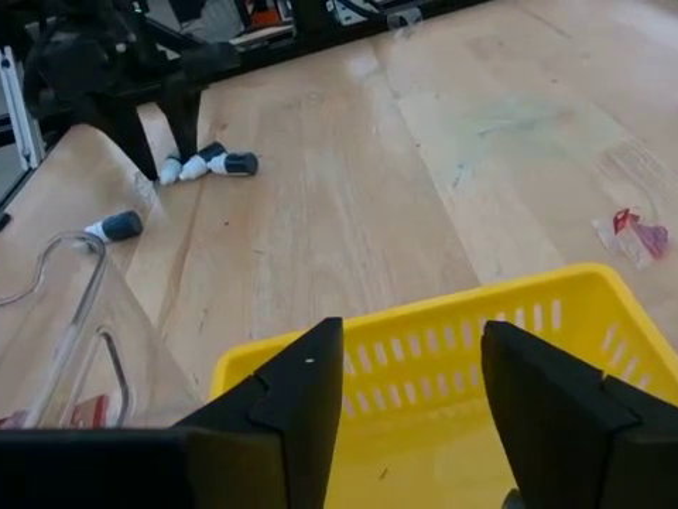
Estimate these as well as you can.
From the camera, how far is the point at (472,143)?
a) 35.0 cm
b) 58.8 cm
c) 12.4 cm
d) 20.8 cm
a
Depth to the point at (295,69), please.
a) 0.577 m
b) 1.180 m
a
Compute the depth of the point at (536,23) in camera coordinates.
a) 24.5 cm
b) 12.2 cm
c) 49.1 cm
c
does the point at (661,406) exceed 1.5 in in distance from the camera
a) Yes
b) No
a
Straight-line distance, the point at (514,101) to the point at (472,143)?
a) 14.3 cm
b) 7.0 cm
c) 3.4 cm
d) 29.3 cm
b
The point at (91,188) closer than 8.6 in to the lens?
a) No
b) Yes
a
